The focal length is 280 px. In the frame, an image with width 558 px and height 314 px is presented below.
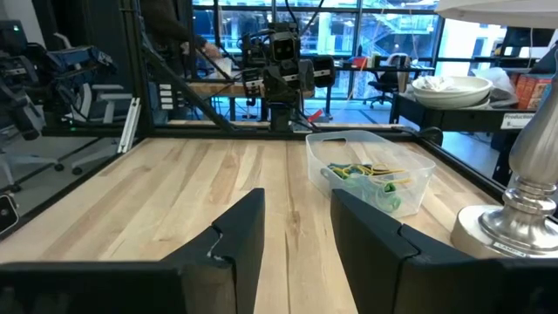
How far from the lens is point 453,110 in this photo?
3.923 feet

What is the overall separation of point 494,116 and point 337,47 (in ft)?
12.265

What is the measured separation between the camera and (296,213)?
0.435m

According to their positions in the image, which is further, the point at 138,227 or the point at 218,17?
the point at 218,17

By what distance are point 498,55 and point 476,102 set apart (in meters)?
3.147

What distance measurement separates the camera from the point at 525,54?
3414 mm

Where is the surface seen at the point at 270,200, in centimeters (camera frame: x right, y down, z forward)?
(-1.3, 7.4, 47.0)

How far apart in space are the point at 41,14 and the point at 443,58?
546.2 cm

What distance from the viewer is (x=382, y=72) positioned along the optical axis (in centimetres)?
422.6

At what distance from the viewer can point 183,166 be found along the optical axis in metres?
0.591

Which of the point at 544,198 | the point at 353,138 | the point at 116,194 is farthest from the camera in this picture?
the point at 353,138

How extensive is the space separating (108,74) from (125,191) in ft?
1.936

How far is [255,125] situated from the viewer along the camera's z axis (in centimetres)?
83.7

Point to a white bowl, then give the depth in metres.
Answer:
[453,87], 1.240 metres

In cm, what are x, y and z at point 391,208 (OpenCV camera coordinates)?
(16.9, 7.9, 42.0)

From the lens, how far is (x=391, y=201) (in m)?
0.416

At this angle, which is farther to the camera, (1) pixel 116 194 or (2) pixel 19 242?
(1) pixel 116 194

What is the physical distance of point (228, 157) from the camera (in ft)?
2.111
